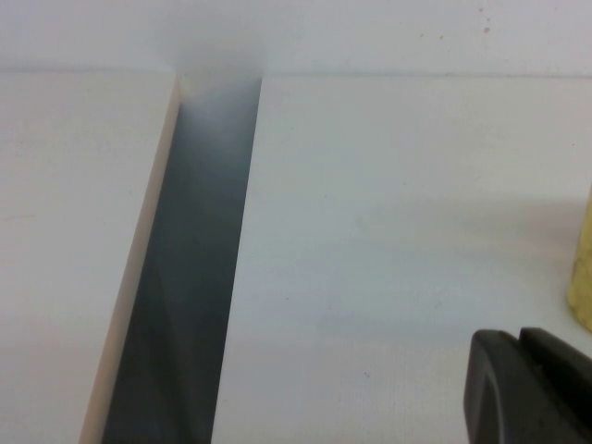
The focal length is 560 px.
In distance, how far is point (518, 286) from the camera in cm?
34.6

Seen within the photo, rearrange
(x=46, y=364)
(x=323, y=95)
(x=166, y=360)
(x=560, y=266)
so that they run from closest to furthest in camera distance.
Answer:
1. (x=46, y=364)
2. (x=560, y=266)
3. (x=323, y=95)
4. (x=166, y=360)

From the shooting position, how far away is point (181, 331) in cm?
70.0

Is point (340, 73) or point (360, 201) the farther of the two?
point (340, 73)

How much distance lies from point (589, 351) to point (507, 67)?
353 millimetres

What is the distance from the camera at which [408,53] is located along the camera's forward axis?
560 millimetres

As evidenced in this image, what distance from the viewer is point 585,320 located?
0.314 m

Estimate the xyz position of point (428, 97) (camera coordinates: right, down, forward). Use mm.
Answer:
(131, -128, 541)

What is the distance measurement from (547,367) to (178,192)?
60.5cm

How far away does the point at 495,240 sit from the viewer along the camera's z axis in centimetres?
38.0

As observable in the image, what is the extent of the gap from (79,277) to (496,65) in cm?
44.7

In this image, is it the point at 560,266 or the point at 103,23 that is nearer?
the point at 560,266

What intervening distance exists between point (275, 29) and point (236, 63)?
5.3cm

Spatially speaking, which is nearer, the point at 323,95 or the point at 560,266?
the point at 560,266

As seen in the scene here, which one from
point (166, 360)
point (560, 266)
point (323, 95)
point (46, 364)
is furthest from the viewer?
point (166, 360)

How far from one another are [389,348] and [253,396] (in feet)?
0.260

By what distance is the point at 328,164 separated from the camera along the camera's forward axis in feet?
1.476

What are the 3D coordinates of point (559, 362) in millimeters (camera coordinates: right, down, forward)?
(45, 22, 95)

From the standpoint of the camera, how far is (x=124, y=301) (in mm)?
345

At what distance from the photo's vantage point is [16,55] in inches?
22.40

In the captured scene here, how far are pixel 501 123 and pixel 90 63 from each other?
40.5cm

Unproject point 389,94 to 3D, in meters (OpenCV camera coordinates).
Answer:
(0.095, -0.131, 0.545)

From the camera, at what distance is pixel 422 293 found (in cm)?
34.1
